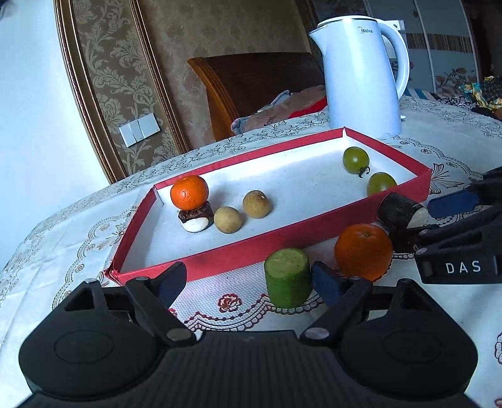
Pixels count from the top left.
Imagine someone sliding the wooden headboard at <241, 84> over to the tall white electric kettle. Right or left, in the image?
Answer:
right
Against the switch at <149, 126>, is the wooden headboard at <241, 84> positioned right or left in this shot?
Answer:
right
which direction in depth does the tall white electric kettle travel to get to the wooden headboard at <241, 84>: farther from the camera or closer to it?
Answer:
farther
Check this for me: is the orange at <190, 190> wider than 3 centimetres? Answer yes or no.
Answer:
yes
Which direction, right or left, gets the tall white electric kettle over to the orange at <190, 190>?
Answer:
left
